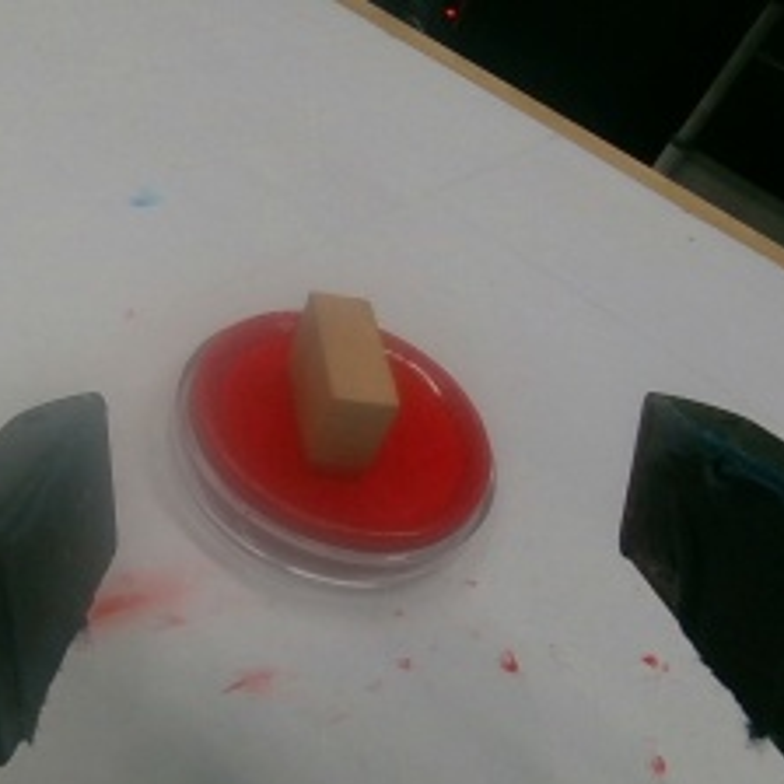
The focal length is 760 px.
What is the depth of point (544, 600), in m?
0.183
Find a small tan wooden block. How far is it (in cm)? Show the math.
Position in the image: (341, 362)
Edge pixels: (332, 296), (356, 469)
Apparent span = sqrt((356 - 332)^2 + (469 - 296)^2) = 175 px
Real span: about 4.0 cm
Depth = focal length * real span / apparent span = 760 * 4.0 / 175 = 17.4 cm
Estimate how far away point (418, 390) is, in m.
0.198
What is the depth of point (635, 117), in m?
1.565
